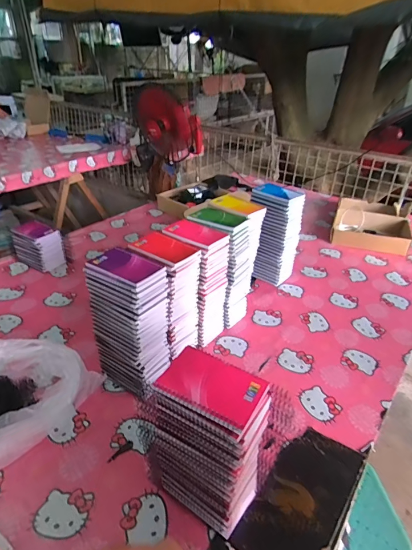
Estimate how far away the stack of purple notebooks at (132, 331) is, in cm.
74.5
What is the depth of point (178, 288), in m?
0.747
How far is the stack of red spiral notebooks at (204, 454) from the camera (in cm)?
54.4
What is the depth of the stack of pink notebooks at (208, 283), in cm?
87.4
